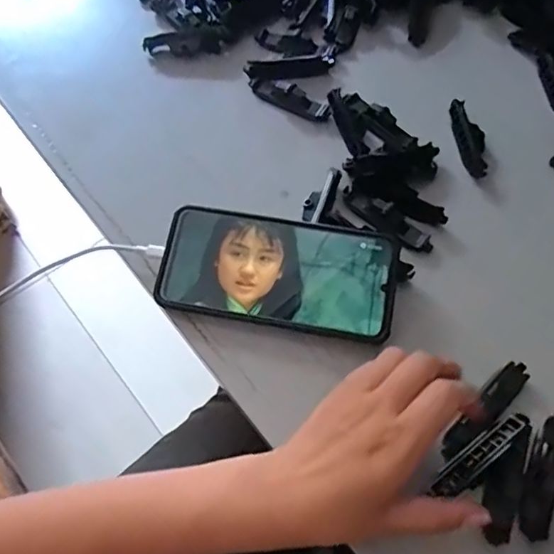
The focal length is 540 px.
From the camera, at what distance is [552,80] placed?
0.50 meters

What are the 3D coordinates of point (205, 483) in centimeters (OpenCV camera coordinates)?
(-3.9, 11.3, 29.7)

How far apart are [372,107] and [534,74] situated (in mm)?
171

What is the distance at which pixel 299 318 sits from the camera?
14.84 inches

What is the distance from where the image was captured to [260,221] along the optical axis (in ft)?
1.31

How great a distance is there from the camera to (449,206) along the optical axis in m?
0.44

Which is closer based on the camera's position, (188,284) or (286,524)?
(286,524)

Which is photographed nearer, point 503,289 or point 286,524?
point 286,524

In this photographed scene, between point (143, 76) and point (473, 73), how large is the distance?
12.26 inches

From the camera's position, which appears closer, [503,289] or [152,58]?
[503,289]

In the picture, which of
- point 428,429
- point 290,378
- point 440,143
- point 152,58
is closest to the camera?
point 428,429

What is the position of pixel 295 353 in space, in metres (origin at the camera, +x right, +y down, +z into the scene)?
(0.013, 0.055, 0.385)

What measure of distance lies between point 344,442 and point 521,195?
0.891 ft

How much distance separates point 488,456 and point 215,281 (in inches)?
8.45

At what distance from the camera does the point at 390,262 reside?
1.272ft

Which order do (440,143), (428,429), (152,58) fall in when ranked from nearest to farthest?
(428,429)
(440,143)
(152,58)

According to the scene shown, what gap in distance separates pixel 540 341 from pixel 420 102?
0.761 feet

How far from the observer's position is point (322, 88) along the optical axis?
0.49 meters

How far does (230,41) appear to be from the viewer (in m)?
0.52

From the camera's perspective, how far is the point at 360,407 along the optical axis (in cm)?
30.8

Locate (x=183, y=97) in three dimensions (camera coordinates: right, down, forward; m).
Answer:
(-0.087, -0.167, 0.502)

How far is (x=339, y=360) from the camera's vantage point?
14.97 inches

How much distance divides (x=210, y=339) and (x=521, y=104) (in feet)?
1.15
